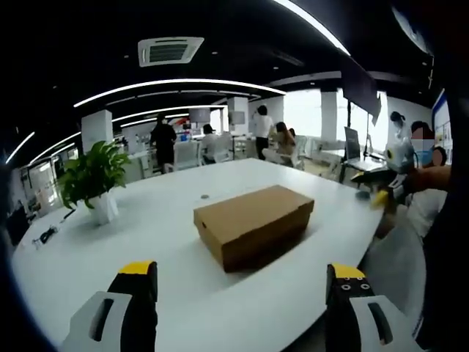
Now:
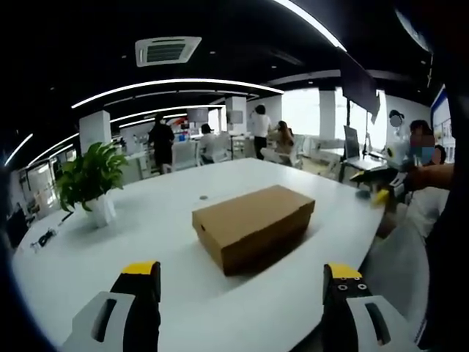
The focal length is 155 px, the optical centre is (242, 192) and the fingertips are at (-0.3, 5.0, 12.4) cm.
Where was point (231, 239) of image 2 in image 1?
[231, 236]
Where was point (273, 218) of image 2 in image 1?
[272, 216]
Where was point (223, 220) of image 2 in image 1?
[224, 217]
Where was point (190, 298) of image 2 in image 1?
[190, 295]
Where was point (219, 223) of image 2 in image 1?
[220, 221]
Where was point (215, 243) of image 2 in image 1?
[215, 240]
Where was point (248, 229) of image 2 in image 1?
[248, 227]
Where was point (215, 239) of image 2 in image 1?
[215, 236]
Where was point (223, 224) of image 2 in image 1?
[224, 222]
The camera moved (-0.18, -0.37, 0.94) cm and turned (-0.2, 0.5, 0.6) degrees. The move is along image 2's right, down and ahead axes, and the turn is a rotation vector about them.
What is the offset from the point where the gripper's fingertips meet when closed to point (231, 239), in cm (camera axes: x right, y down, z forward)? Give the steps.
In image 1: (231, 236)
Lens distortion: small
Without the rotation = (231, 236) rotated by (0.2, -0.5, -0.6) degrees = (230, 236)
Parallax in y = 236 - 239 = -3 px, too small to triangulate
Depth by eye ≈ 27.9 cm
Right of the camera ≈ -2.0 cm
Down from the camera ≈ 8.8 cm
Offset = (right, down, depth) - fingertips = (-2.0, 8.8, 27.9) - (-0.3, 5.0, 12.4) = (-1.7, 3.8, 15.5) cm
Between the fingers? no
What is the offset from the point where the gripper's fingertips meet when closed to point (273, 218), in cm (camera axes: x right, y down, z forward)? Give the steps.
In image 1: (272, 216)
Lens distortion: small
Without the rotation = (272, 216) rotated by (0.2, -0.5, -0.6) degrees = (271, 215)
Parallax in y = 215 - 218 = -3 px, too small to triangulate
Depth by eye ≈ 33.8 cm
Right of the camera ≈ 6.9 cm
Down from the camera ≈ 5.8 cm
Offset = (right, down, depth) - fingertips = (6.9, 5.8, 33.8) - (-0.3, 5.0, 12.4) = (7.2, 0.8, 21.4) cm
Between the fingers? no
